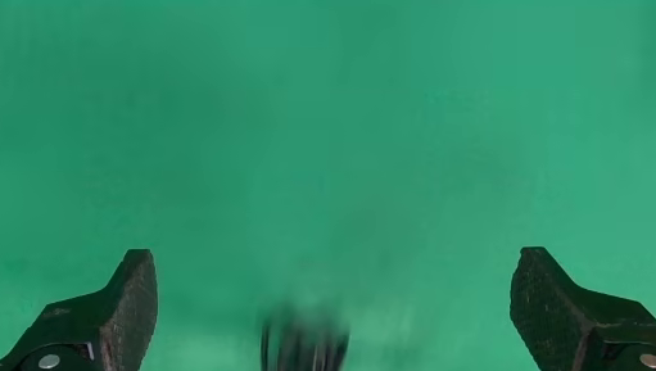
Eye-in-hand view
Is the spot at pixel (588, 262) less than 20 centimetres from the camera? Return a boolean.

false

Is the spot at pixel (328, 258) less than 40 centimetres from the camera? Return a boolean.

true

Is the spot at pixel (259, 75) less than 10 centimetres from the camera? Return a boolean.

false

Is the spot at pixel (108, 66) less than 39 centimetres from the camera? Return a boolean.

true

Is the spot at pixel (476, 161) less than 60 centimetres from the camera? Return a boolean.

true

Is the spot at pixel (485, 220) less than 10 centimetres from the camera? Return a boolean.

false

